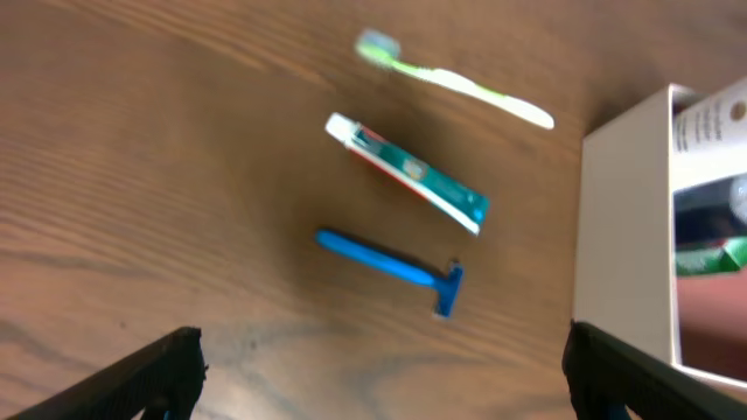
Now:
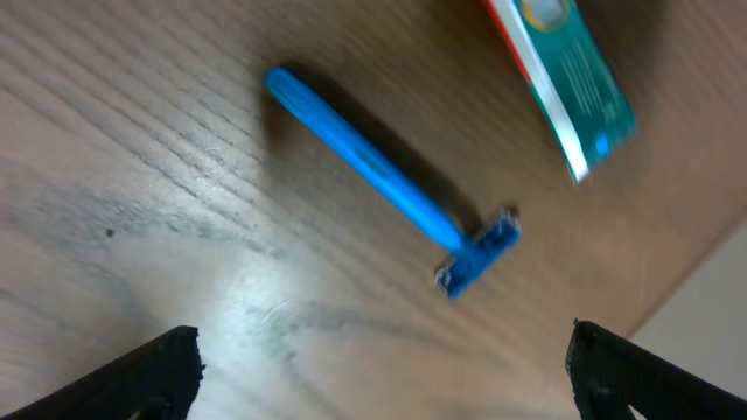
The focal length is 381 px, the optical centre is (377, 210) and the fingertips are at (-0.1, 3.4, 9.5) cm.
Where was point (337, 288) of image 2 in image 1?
[384, 341]
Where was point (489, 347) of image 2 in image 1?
[492, 352]
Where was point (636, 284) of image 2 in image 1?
[549, 279]
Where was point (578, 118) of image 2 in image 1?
[459, 207]
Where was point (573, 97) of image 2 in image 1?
[451, 199]
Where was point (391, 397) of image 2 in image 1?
[448, 416]
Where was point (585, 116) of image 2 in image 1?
[461, 204]
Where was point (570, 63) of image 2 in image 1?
[440, 186]
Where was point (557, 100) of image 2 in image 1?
[445, 203]
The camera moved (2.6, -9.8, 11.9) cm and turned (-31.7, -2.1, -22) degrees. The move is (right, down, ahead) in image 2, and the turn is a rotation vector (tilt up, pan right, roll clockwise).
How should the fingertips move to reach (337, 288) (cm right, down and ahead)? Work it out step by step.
Same point in image 1: (384, 341)
Lens distortion: small
With the camera's turn undone = (384, 341) rotated by (31.7, 2.1, 22) degrees = (390, 125)
Disparity in y = 125 - 288 = -163 px
Pixels from centre = 125 - 210 = -85 px
Depth = (focal length × move down - pixels from centre × move ahead) / disparity = (381 × (-9.8) - (-85) × 11.9) / (-163) = (-3733.8 - (-1011.5)) / (-163) = -2722.3 / (-163) = 16.7 cm
Right of the camera = (x - centre x) × depth / focal length = (337 - 377) × 16.7 / 381 = -1.8 cm
Down from the camera = (y - centre y) × depth / focal length = (288 - 210) × 16.7 / 381 = 3.4 cm
Offset = (right, down, depth) - fingertips = (-1.8, 3.4, 16.7) - (-0.1, 3.4, 9.5) = (-1.7, 0.0, 7.2) cm
Between the fingers? no
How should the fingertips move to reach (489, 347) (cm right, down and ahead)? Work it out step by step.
Same point in image 1: (492, 352)
Lens distortion: small
With the camera's turn undone = (492, 352) rotated by (31.7, 2.1, 22) degrees = (480, 173)
Disparity in y = 173 - 347 = -174 px
Pixels from centre = 173 - 210 = -37 px
Depth = (focal length × move down - pixels from centre × move ahead) / disparity = (381 × (-9.8) - (-37) × 11.9) / (-174) = (-3733.8 - (-440.3)) / (-174) = -3293.5 / (-174) = 18.9 cm
Right of the camera = (x - centre x) × depth / focal length = (489 - 377) × 18.9 / 381 = 5.6 cm
Down from the camera = (y - centre y) × depth / focal length = (347 - 210) × 18.9 / 381 = 6.8 cm
Offset = (right, down, depth) - fingertips = (5.6, 6.8, 18.9) - (-0.1, 3.4, 9.5) = (5.7, 3.4, 9.4) cm
Between the fingers? no
